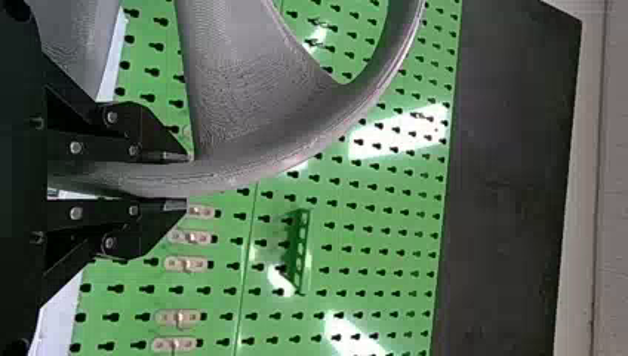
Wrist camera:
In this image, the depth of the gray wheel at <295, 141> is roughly 0.143 m.
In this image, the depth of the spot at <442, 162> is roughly 0.843 m.
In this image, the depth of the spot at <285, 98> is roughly 0.162 m.
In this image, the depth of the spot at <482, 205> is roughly 0.980 m.
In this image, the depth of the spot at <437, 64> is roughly 0.850 m.
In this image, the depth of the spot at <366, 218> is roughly 0.751 m.
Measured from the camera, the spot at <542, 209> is 1.087 m away.
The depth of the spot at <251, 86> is 0.154 m.
